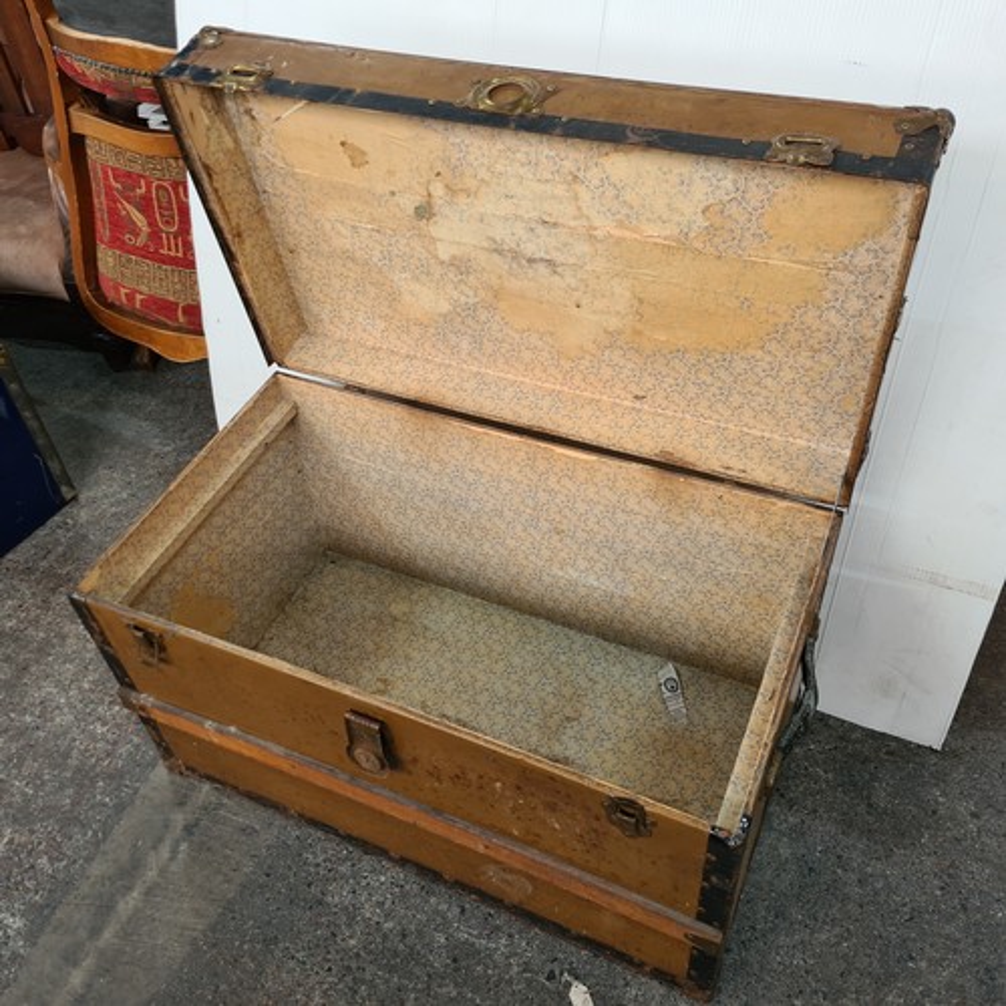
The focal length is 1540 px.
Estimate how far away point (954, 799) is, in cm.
203.8
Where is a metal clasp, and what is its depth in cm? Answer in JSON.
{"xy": [508, 95], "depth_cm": 155.9}
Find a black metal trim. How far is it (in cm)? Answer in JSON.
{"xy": [600, 131], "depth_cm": 150.9}
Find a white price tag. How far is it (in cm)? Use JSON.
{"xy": [673, 693], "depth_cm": 199.7}
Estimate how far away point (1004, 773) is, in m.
2.062
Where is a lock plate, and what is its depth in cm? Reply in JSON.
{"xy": [367, 743], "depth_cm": 165.4}
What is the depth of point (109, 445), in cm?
263.7
